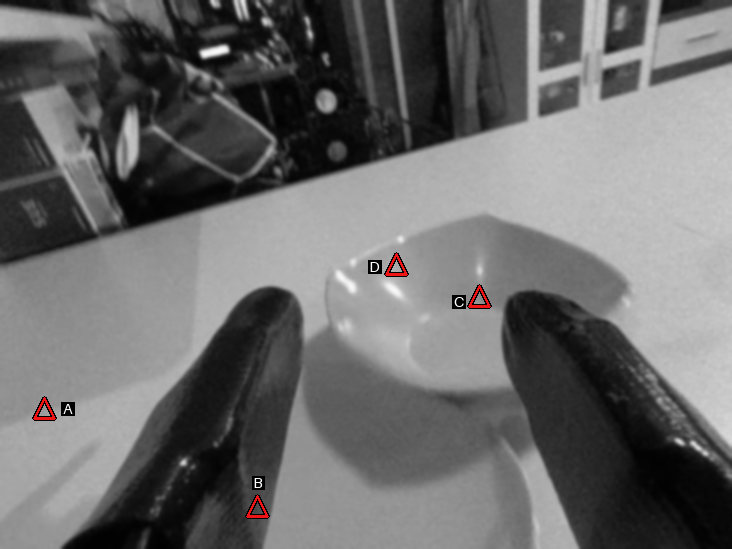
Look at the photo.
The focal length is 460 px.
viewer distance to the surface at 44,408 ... 35.7cm
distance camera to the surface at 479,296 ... 34.4cm
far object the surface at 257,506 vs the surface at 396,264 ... The surface at 396,264
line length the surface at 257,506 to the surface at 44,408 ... 37.7cm
